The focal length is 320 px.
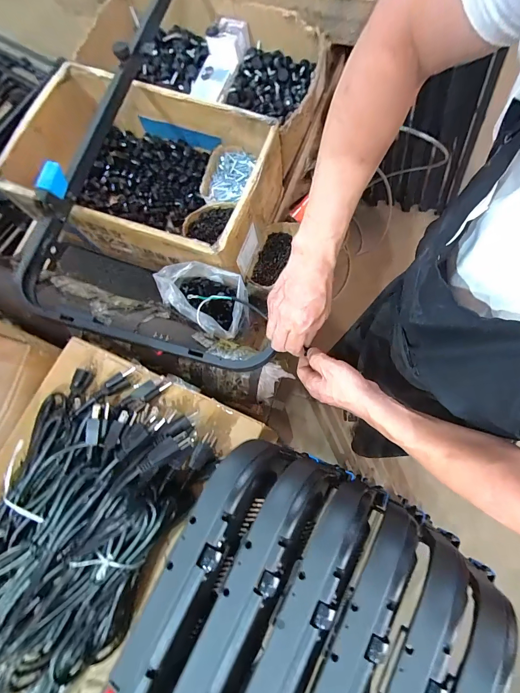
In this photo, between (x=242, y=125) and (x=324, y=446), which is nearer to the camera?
(x=242, y=125)

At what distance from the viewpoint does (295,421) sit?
50.97 inches

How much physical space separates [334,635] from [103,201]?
1.031 metres

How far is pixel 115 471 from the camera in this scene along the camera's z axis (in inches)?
15.86

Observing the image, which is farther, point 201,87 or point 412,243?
point 412,243

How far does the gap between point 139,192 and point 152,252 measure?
0.901 feet

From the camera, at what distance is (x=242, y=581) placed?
1.002 feet

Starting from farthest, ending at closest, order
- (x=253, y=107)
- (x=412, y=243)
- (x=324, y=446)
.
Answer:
1. (x=412, y=243)
2. (x=324, y=446)
3. (x=253, y=107)

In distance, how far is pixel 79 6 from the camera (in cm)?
114.8

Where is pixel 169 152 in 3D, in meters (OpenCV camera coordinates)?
(-0.213, -0.477, 0.928)

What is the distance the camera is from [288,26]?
3.036 ft

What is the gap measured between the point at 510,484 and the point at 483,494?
2.9cm

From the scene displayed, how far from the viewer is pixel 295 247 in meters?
0.445

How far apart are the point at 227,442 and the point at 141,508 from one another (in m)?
0.133

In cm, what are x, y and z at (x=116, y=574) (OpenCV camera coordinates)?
(-17.0, 28.5, 38.0)

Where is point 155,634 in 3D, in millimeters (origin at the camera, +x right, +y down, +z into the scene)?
(-102, 295, 300)

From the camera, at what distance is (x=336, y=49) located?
3.183 ft

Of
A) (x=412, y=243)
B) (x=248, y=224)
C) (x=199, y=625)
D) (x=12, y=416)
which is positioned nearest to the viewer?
(x=199, y=625)

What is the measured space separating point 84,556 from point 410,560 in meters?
0.378

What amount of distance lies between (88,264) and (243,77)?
0.640 m

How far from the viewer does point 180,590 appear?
0.310 m

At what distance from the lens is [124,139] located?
97.9 cm

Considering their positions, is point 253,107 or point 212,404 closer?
point 212,404
